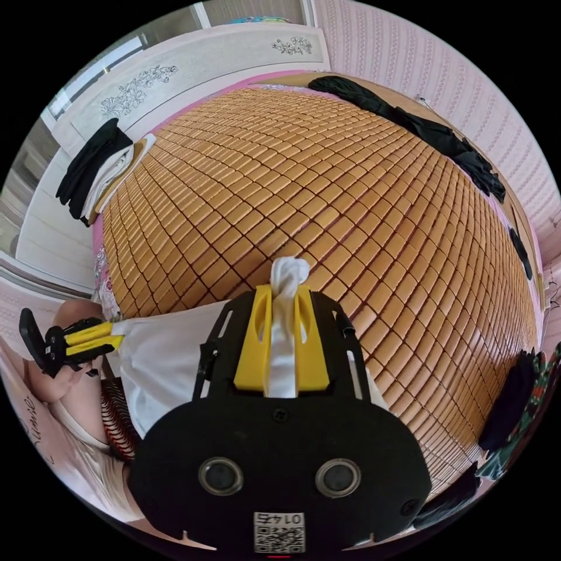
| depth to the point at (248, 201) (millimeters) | 226 |
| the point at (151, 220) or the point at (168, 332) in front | point at (168, 332) |
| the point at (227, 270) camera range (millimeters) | 202 |
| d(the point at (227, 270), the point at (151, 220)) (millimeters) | 218 |
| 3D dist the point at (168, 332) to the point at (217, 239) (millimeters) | 147 |
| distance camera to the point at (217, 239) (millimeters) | 214 |
